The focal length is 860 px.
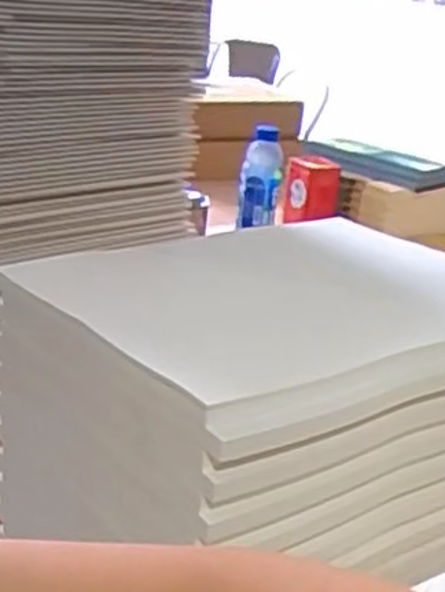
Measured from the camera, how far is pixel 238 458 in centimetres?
46.6

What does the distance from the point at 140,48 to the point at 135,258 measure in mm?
261

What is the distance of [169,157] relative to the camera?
91.5cm

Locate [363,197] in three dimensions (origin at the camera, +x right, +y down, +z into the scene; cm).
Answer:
(24.2, -16.9, 152.4)

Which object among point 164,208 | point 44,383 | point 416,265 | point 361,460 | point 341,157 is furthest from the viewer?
point 341,157

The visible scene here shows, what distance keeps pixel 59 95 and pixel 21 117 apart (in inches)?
1.71

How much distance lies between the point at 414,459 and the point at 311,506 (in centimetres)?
9.7

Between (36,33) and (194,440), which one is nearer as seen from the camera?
(194,440)

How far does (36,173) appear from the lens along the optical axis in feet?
2.556

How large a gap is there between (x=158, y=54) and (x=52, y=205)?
7.76 inches

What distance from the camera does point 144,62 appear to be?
0.866 metres

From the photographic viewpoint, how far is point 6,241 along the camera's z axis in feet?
2.571

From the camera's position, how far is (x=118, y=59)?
834 millimetres

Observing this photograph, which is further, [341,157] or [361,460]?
[341,157]

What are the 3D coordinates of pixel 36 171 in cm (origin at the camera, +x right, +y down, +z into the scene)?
(-16.8, -11.2, 77.9)

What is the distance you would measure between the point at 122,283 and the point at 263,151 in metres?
0.870

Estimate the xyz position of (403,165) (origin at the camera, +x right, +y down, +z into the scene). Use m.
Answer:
(0.317, -0.228, 1.565)

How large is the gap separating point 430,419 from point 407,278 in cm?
15.4

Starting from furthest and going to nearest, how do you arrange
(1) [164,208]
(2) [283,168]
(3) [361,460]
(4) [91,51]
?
(2) [283,168]
(1) [164,208]
(4) [91,51]
(3) [361,460]

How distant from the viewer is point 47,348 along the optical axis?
1.958 feet

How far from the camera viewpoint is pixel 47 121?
2.571 feet

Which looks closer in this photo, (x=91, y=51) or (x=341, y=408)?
(x=341, y=408)

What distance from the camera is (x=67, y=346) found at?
1.878 feet
